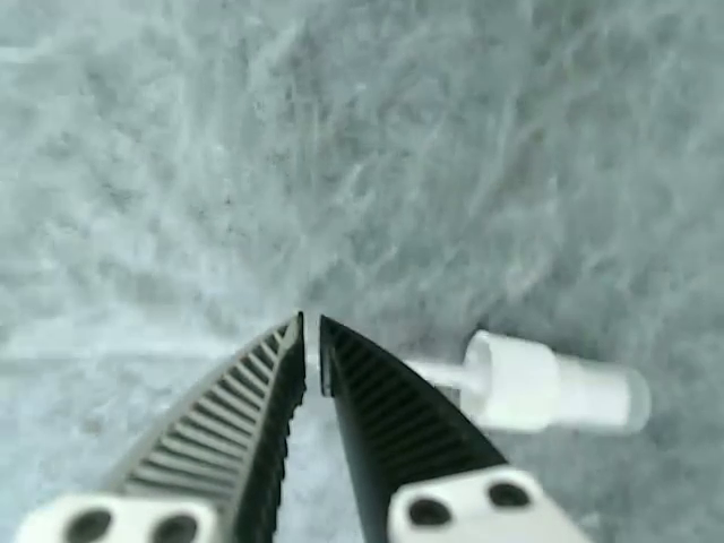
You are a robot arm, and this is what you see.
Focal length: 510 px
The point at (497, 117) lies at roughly 0.110 m from the camera.
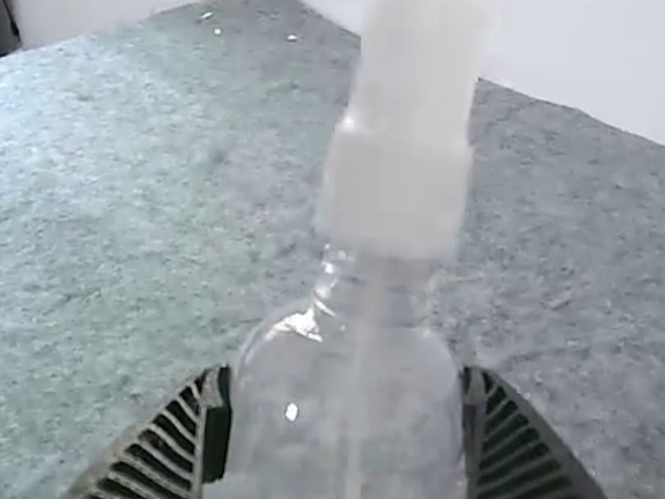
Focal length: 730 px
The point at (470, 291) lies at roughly 0.353 m from the camera.
